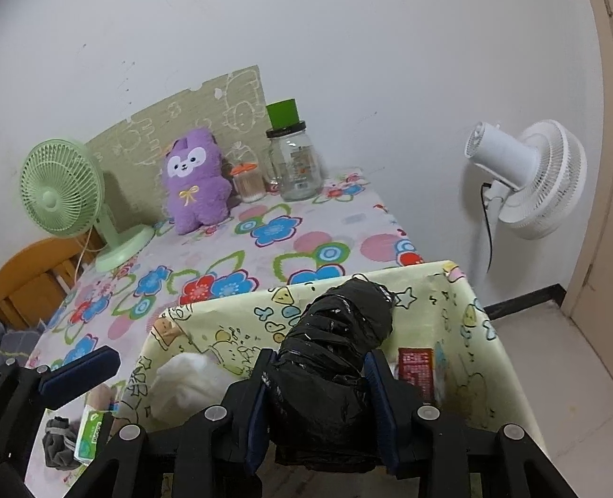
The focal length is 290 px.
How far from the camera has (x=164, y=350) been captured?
16.4cm

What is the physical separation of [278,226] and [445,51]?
560mm

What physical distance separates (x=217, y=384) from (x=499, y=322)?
1.208 metres

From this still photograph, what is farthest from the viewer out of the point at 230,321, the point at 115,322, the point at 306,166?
the point at 306,166

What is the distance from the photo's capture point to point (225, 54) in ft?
1.650

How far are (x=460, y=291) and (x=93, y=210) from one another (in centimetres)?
60.4

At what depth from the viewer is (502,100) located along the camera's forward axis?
0.552 meters

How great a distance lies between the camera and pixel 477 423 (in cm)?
10.1

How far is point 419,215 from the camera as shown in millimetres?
725

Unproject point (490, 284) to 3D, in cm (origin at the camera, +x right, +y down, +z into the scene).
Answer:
(65.0, 10.9, 87.9)

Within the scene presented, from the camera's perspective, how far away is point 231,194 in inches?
23.54

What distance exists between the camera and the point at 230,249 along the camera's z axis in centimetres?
44.5

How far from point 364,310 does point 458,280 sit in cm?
5.8

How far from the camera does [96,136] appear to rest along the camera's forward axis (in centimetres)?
54.9

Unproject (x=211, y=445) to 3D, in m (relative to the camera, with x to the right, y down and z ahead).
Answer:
(-0.026, 0.050, 0.060)

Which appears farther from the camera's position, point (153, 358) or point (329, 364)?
point (153, 358)

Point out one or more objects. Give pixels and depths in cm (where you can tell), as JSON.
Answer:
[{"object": "purple plush toy", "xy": [193, 178], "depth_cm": 52.8}, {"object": "yellow box", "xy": [464, 319], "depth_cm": 13.0}, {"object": "green tissue pack", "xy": [94, 433], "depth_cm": 16.9}, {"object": "small grey cloth", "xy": [58, 442]}, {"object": "tabletop", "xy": [275, 243], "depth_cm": 42.2}]

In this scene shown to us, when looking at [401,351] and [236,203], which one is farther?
[236,203]
